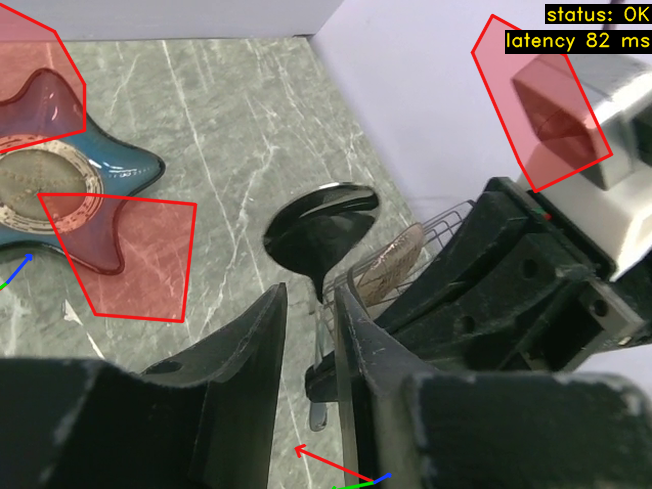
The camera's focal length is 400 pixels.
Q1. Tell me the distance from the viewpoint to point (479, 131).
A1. 712 mm

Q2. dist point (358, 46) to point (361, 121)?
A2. 142 mm

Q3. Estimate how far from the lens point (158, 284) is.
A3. 429 mm

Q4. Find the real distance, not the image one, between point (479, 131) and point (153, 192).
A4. 554 mm

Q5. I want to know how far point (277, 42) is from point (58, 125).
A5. 444 mm

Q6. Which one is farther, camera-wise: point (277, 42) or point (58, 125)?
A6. point (277, 42)

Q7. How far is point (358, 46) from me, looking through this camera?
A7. 779 mm

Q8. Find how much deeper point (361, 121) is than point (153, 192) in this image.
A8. 376 mm

